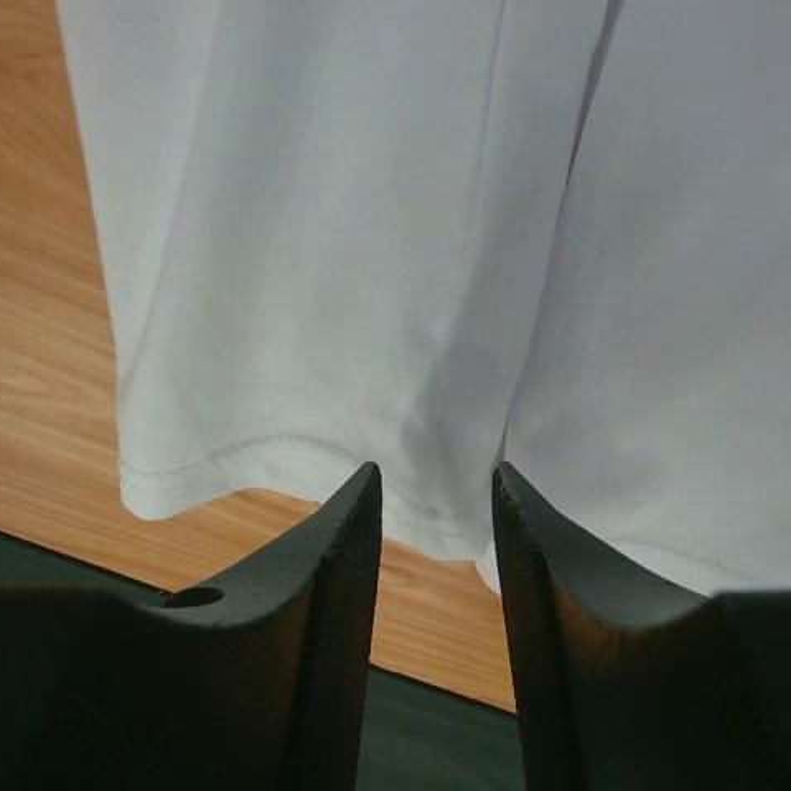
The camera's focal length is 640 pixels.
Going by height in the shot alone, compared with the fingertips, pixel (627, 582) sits lower.
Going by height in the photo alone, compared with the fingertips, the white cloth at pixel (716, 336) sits higher.
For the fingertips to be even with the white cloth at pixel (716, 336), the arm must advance 1 inch.
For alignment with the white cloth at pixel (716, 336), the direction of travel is right.
